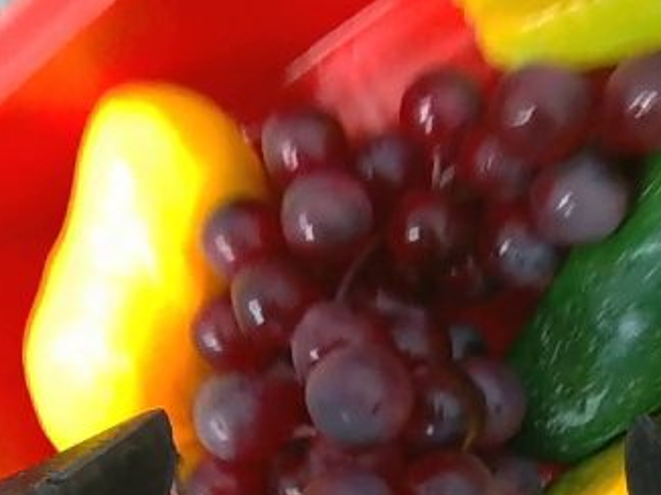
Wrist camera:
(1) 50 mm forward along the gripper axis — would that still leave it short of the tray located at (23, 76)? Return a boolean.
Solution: true
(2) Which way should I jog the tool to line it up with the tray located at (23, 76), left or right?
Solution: left
